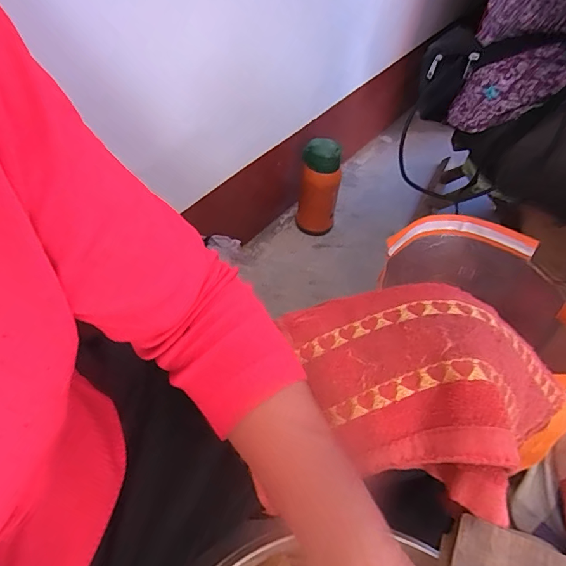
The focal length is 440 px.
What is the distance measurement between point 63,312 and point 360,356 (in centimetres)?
19.3

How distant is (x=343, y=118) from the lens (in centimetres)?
90.3

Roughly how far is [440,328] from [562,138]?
1.434 ft

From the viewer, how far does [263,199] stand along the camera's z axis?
964 mm

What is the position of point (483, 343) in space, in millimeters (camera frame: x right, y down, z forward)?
(133, 40, 298)

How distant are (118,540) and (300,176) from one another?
0.688 metres

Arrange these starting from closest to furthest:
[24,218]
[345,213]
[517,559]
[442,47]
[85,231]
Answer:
[24,218] < [85,231] < [517,559] < [442,47] < [345,213]

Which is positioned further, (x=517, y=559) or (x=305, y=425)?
(x=517, y=559)

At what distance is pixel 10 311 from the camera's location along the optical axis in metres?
0.195

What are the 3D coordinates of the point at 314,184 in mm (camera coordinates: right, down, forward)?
(58, -186, 831)

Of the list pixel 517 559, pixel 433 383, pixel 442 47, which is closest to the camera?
pixel 433 383

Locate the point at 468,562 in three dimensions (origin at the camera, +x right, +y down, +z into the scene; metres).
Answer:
(0.133, 0.201, 0.326)

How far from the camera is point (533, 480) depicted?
0.634 metres

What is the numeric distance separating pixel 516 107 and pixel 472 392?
503 millimetres

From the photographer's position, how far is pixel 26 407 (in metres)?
0.223

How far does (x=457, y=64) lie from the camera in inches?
26.54

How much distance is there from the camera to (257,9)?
2.015 feet

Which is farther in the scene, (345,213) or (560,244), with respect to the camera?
(345,213)

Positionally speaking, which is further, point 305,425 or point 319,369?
point 319,369

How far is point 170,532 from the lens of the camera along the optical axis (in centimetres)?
35.5

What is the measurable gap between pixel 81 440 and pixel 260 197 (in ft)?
2.365

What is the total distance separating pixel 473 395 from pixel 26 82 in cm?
28.3

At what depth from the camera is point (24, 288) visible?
194 millimetres
